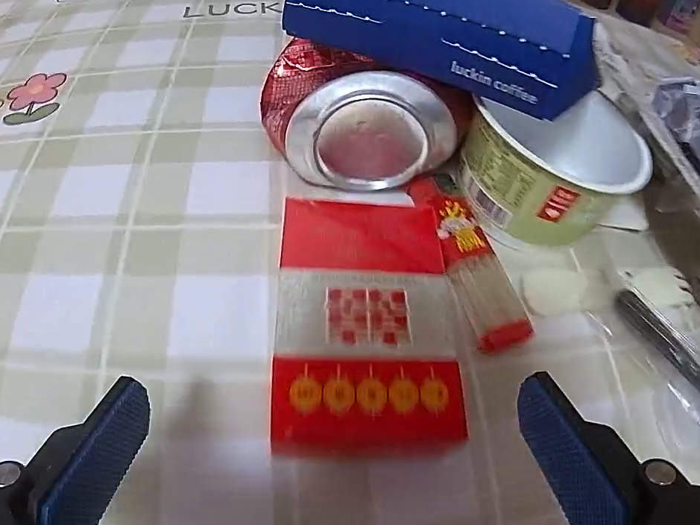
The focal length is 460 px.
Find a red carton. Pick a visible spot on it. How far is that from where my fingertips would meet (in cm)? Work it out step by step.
Where the fingertips would meet: at (329, 365), depth: about 13.1 cm
Red carton: at (367, 325), depth: about 13.8 cm
Forward = object depth - fingertip depth = 13.8 - 13.1 = 0.7 cm
Right of the fingertips: about 1.2 cm
Down from the fingertips: about -1.1 cm
Straight-line distance = sqrt(forward^2 + right^2 + down^2) = sqrt(0.7^2 + 1.2^2 + (-1.1)^2) = 1.8 cm
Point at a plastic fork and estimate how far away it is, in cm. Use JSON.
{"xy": [680, 362], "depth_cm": 15.1}
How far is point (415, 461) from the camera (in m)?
0.137
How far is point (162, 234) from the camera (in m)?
0.180
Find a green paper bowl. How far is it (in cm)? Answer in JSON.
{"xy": [554, 176], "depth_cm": 15.0}
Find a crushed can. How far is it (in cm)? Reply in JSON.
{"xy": [371, 131], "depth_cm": 16.8}
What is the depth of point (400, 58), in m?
0.160
